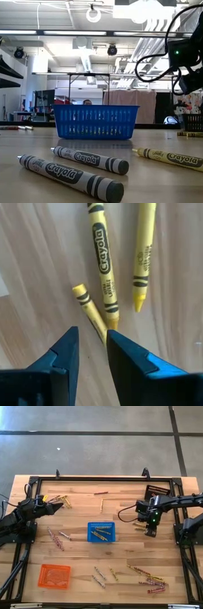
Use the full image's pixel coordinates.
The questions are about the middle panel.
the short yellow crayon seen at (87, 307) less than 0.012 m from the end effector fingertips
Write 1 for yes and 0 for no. 0
